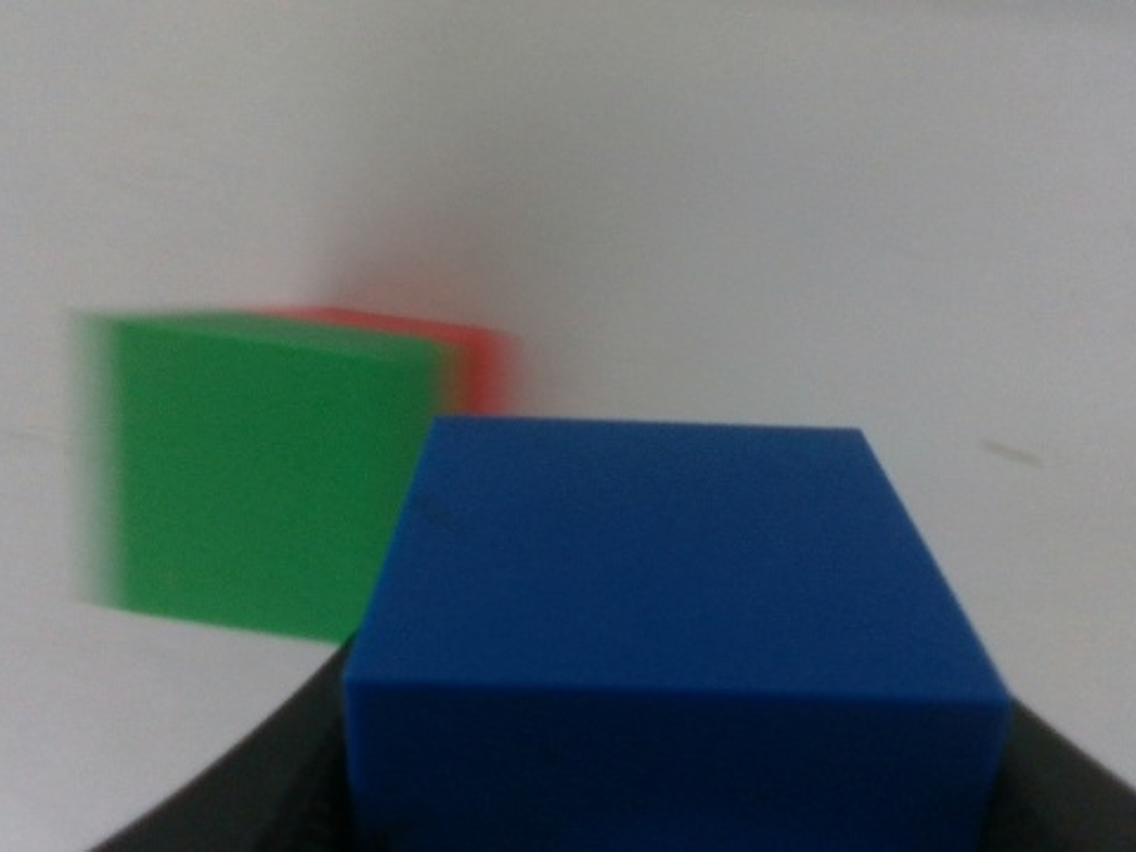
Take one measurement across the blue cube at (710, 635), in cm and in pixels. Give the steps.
Actual size ≈ 5.8 cm
Edge pixels: (360, 635), (976, 635)
Apparent size = 976 - 360 = 616 px
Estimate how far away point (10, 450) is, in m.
0.279
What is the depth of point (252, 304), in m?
0.266
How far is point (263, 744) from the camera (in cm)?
9.1
